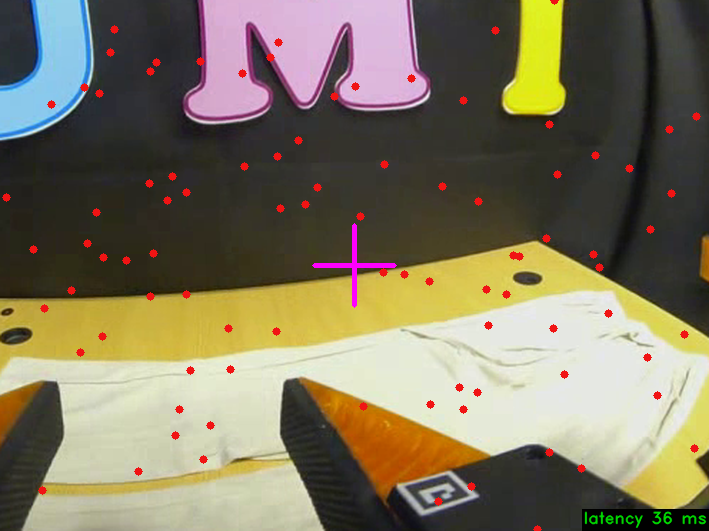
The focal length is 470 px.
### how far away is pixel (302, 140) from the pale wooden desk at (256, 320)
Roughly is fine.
303 mm

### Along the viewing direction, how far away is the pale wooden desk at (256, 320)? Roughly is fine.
671 mm

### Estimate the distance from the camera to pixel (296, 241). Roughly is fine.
702 mm

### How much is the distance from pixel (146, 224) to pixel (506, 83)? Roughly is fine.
627 mm

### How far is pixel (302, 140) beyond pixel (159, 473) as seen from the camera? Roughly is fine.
227 mm

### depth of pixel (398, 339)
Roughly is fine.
619 mm

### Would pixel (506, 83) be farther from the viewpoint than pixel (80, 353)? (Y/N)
Y

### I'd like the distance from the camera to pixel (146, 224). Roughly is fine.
606 mm

